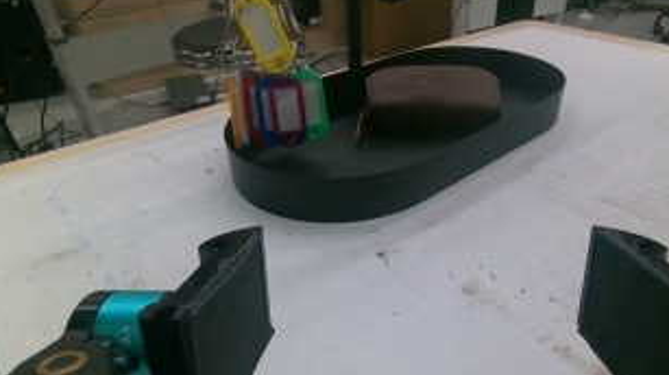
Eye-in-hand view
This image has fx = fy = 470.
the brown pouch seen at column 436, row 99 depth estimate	35.4 cm
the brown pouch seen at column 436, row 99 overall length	10.0 cm
